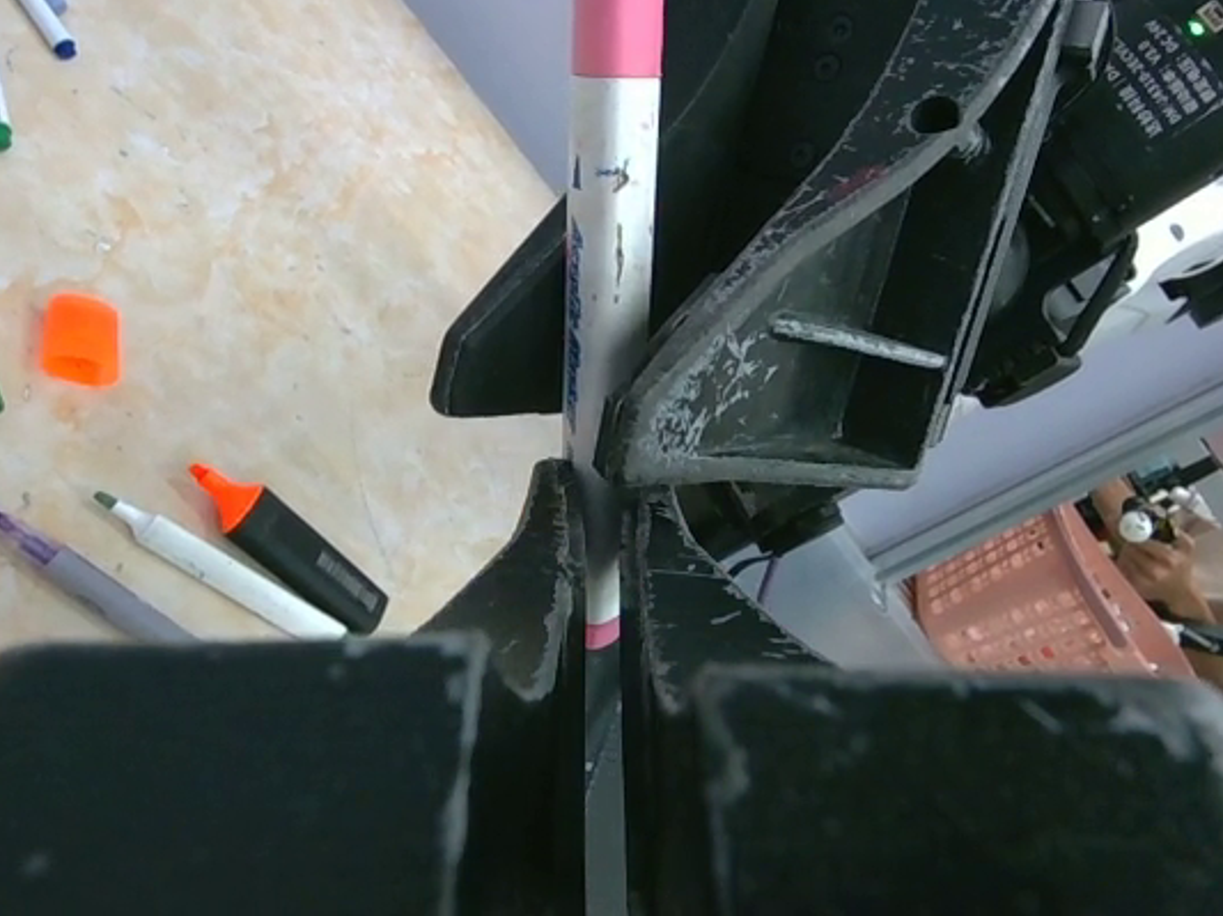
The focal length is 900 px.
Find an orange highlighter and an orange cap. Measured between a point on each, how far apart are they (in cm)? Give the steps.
Orange highlighter: pixel (281, 540), depth ≈ 35.3 cm
Orange cap: pixel (81, 327), depth ≈ 33.8 cm
Gap in the image plane ≈ 11.0 cm
Depth gap = 35.3 - 33.8 = 1.5 cm
Straight-line distance = √(gap in the image plane² + depth gap²) = √(11.0² + 1.5²) = 11.1 cm
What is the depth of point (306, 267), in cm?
47.8
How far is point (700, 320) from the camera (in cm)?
12.2
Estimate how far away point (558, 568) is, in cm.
9.8
